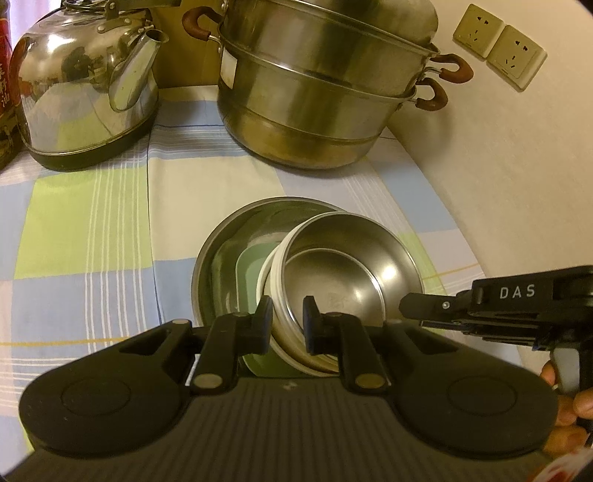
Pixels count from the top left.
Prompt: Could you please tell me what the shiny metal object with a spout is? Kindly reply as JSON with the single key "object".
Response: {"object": "kettle"}

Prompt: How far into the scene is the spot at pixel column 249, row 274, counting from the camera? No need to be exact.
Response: 27 centimetres.

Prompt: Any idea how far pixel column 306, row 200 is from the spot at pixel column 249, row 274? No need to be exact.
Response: 10 centimetres.

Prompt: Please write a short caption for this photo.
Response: Stacked dishes on a kitchen table

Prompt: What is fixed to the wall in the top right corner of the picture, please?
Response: Two power sockets

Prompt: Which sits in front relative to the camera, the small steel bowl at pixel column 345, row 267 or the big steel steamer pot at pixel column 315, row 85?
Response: The small steel bowl.

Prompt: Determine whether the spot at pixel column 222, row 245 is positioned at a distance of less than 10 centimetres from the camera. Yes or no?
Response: No.

